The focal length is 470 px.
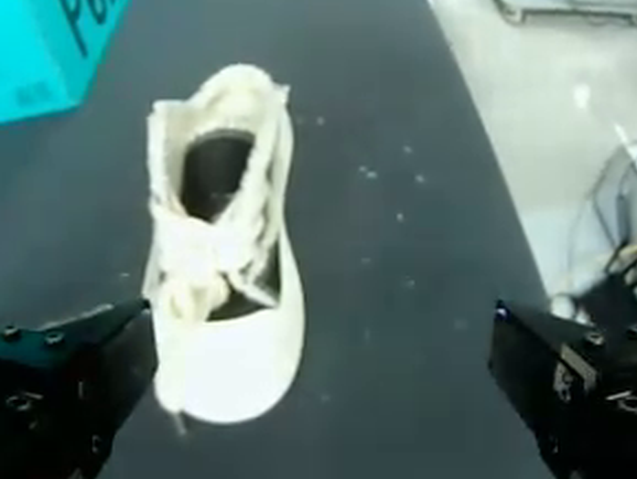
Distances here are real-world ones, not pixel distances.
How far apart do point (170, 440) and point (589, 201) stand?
1.126 metres

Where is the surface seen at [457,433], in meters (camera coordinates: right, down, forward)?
(0.079, 0.116, 0.249)

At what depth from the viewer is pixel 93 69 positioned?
0.460 metres

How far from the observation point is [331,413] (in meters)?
0.263

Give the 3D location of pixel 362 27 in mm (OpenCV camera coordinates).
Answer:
(48, -225, 461)

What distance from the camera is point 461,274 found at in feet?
0.991

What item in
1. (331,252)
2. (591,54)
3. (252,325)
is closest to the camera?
(252,325)

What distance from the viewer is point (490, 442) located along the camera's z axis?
0.243 meters

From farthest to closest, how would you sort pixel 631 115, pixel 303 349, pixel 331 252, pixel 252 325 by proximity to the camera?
pixel 631 115 → pixel 331 252 → pixel 303 349 → pixel 252 325

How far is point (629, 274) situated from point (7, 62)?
1179mm

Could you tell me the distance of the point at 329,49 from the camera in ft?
1.461

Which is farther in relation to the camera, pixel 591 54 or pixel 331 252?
pixel 591 54

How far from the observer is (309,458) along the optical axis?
25.0 cm

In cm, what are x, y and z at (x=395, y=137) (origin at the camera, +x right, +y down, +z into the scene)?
(6.3, -8.2, 37.2)

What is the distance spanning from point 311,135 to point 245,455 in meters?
0.253

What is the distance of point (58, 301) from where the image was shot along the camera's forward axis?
0.314 m

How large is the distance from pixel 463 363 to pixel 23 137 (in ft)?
1.507

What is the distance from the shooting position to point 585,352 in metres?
0.075

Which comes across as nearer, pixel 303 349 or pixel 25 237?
pixel 303 349

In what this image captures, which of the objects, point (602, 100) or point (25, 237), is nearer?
point (25, 237)

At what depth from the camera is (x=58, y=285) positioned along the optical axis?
32.0cm

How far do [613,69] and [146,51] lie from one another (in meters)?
1.714

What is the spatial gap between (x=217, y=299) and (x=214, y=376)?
43 mm
